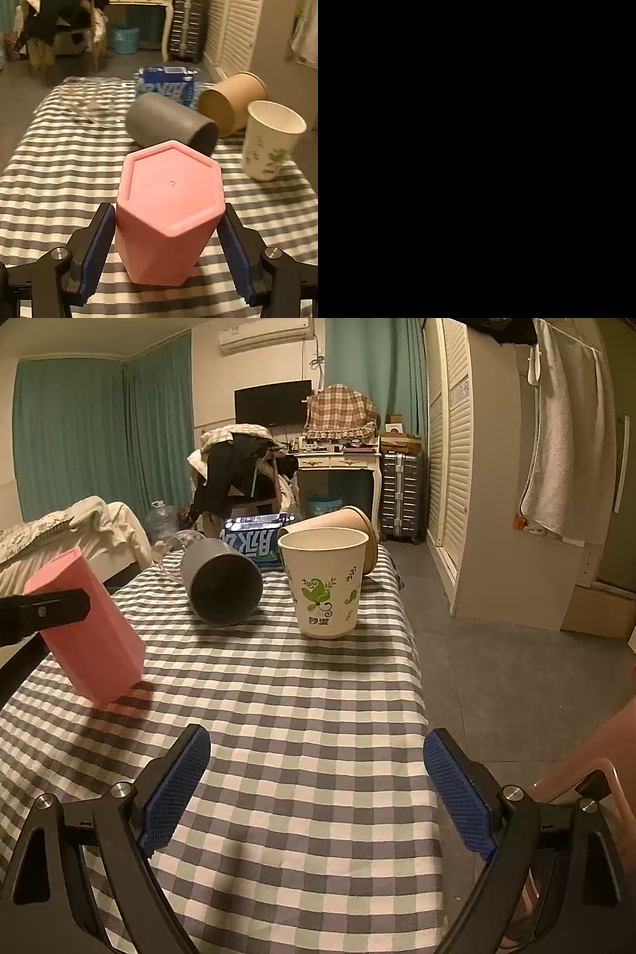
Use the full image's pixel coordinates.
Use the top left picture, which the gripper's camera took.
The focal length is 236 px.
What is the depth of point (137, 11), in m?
2.222
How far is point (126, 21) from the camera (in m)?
2.301
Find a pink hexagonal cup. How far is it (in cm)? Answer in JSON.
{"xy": [170, 212], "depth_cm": 10.3}
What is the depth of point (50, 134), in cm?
31.3
